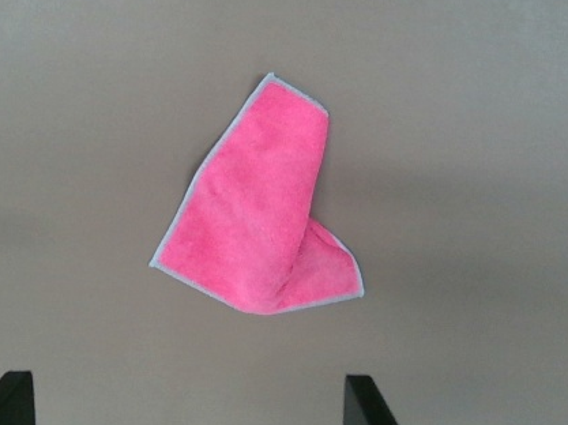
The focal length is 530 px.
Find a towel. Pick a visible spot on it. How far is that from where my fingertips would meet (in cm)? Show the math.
Where the fingertips would meet: pixel (194, 386), depth: about 16.4 cm
Towel: pixel (243, 240), depth: about 51.8 cm
Ahead = object depth - fingertip depth = 51.8 - 16.4 = 35.4 cm
Right of the fingertips: about 2.4 cm
Down from the fingertips: about -1.4 cm
Total distance = sqrt(ahead^2 + right^2 + down^2) = sqrt(35.4^2 + 2.4^2 + (-1.4)^2) = 35.5 cm
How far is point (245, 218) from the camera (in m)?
0.513
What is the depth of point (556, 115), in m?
0.500
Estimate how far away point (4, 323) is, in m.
0.552
